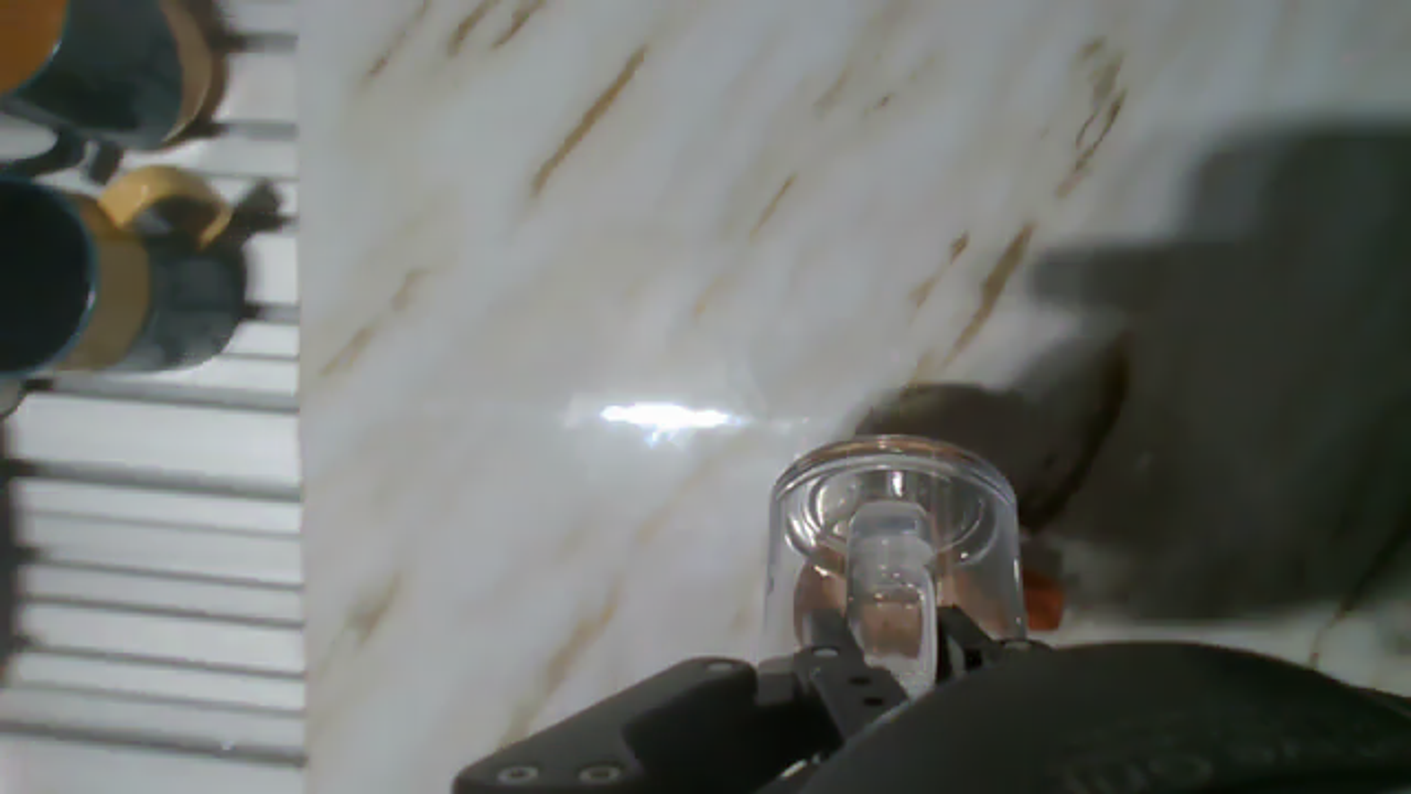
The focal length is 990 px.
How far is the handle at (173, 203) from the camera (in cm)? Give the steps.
Real size ≈ 5.6 cm
Opposite edges: (108, 185), (229, 219)
Apparent size = √((229 - 108)² + (219 - 185)²) = 126 px
Distance = focal length × real size / apparent size = 990 × 5.6 / 126 = 44.0 cm
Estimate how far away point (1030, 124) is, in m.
0.454
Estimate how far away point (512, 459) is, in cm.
48.2
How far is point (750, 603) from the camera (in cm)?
47.4
